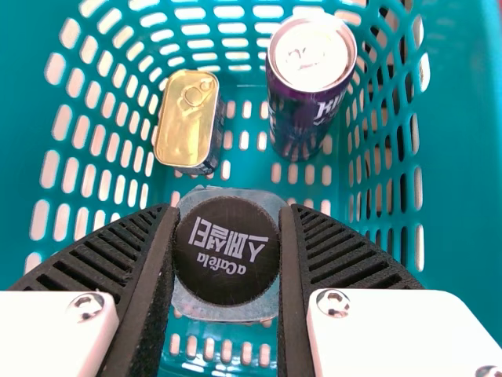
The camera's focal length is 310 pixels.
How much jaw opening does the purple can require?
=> 0.055 m or so.
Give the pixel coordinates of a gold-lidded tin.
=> (x=186, y=122)
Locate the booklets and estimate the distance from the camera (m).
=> I can't see the booklets here.
